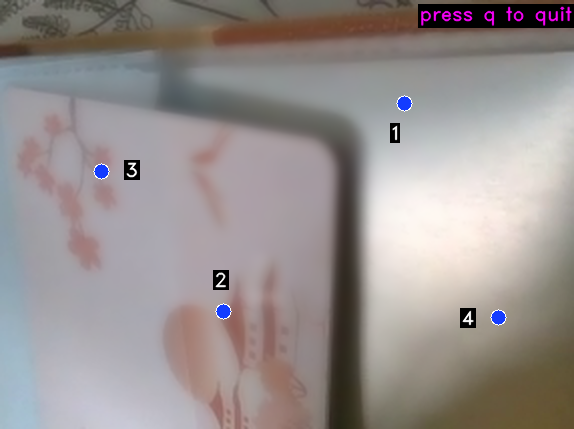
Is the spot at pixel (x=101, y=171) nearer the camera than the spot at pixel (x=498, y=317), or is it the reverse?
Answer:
The spot at pixel (x=498, y=317).
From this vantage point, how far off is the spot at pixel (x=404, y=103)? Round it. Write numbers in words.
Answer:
Seven centimetres.
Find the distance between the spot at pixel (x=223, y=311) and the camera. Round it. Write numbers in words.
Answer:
Nine centimetres.
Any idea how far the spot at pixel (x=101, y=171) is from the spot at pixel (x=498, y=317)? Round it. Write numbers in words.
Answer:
Five centimetres.
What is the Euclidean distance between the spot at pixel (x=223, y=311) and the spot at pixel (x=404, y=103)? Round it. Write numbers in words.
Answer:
Three centimetres.
